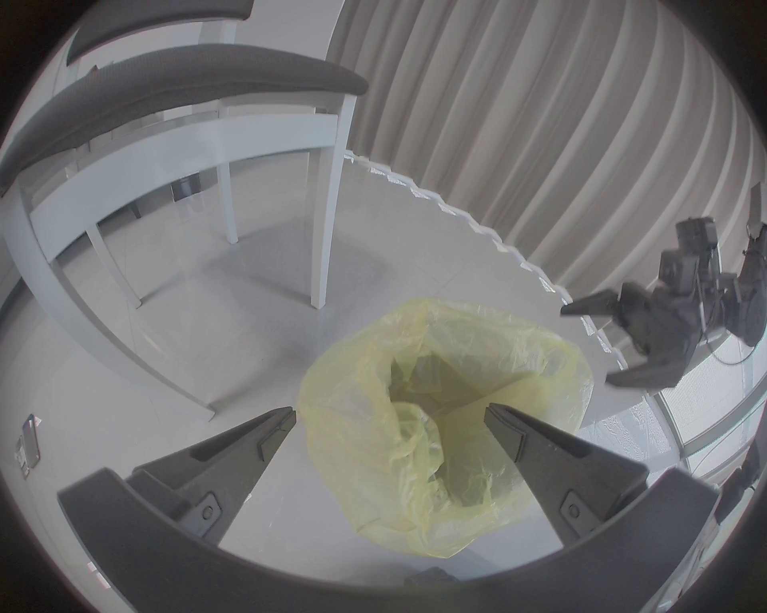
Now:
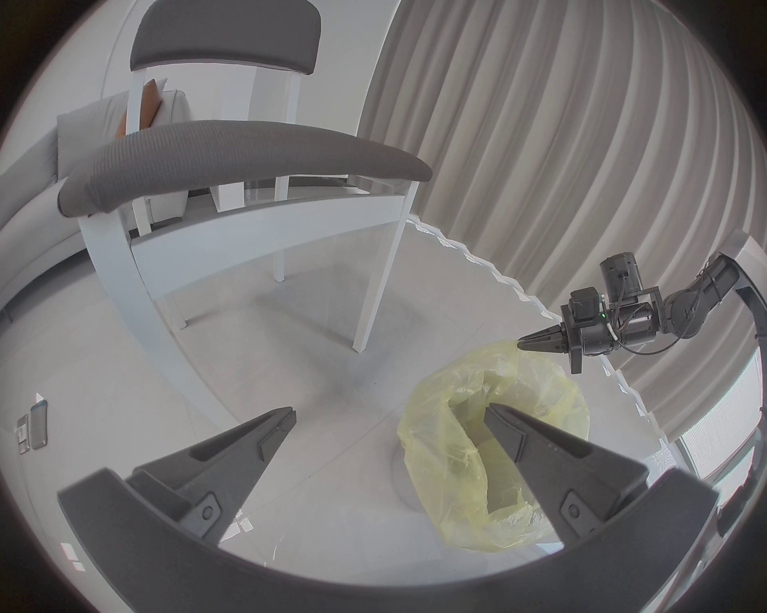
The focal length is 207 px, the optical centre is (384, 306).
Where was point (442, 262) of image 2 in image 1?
[414, 212]
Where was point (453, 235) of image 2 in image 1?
[425, 185]
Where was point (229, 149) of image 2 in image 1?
moved
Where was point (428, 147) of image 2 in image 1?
[397, 92]
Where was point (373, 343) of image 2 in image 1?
[334, 298]
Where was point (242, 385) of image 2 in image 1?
[196, 357]
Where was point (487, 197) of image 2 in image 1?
[462, 143]
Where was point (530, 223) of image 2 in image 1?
[508, 170]
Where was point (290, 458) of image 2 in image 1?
hidden
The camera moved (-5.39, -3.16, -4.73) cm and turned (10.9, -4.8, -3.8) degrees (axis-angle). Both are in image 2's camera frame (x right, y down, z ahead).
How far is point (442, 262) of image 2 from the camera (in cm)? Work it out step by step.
Same point in image 1: (414, 212)
Lens distortion: small
Without the rotation = (414, 212) rotated by (-10.9, 4.8, 3.8) degrees = (434, 258)
Parallax in x = 434 - 442 = -8 px, too small to triangulate
Depth ≈ 112.1 cm
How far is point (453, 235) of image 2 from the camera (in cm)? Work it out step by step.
Same point in image 1: (425, 185)
Lens distortion: too large to triangulate
Depth ≈ 136.4 cm
